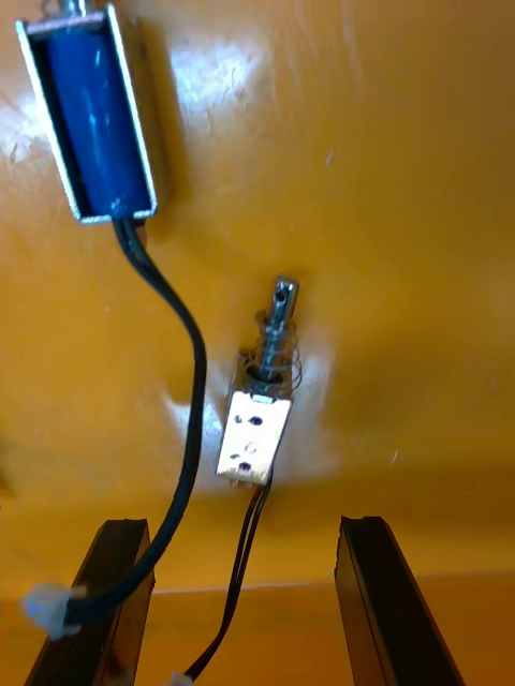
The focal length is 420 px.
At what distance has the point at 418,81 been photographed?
0.07 metres

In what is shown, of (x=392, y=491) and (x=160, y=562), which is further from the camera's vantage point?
(x=160, y=562)

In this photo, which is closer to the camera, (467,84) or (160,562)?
(467,84)

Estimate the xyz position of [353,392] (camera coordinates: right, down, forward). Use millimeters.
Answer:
(27, 15, 105)

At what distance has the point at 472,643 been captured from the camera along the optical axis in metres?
0.13

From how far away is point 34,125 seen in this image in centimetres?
8.0

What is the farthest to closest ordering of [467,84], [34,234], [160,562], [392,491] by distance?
[160,562], [392,491], [34,234], [467,84]

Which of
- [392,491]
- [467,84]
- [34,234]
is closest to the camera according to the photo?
[467,84]

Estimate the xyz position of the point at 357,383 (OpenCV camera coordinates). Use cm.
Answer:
(2.7, 1.2, 10.4)

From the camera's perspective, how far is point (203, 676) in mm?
140

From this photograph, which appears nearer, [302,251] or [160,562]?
[302,251]

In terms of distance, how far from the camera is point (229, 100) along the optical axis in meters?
0.07

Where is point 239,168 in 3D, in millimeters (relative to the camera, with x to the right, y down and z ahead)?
(-1, -31, 81)

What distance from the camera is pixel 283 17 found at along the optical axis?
6.8 centimetres

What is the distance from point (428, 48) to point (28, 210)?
8.1 centimetres

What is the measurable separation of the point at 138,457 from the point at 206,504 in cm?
2.8

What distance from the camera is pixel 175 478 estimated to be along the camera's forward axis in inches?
5.06

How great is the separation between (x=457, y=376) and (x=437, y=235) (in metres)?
0.04

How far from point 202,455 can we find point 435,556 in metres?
0.09

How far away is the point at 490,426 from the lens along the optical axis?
107mm

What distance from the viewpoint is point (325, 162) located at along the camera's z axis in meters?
0.08

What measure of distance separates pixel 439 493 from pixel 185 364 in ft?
0.27
